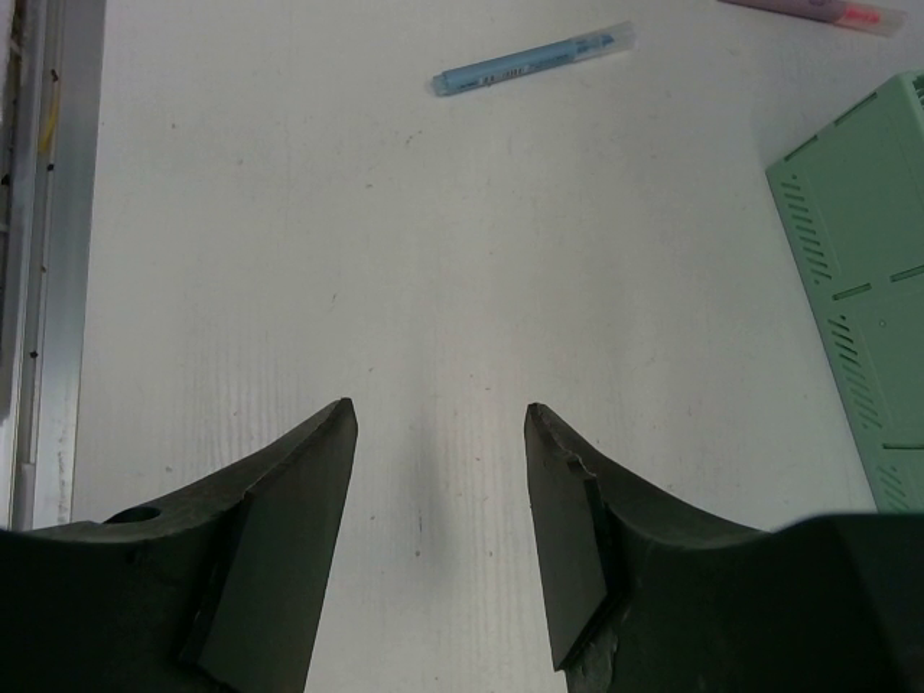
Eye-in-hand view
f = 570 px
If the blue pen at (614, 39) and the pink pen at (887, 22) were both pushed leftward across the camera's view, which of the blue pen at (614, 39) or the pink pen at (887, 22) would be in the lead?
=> the blue pen
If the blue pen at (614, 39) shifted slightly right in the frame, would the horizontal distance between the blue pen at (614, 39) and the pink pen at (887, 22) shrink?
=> yes
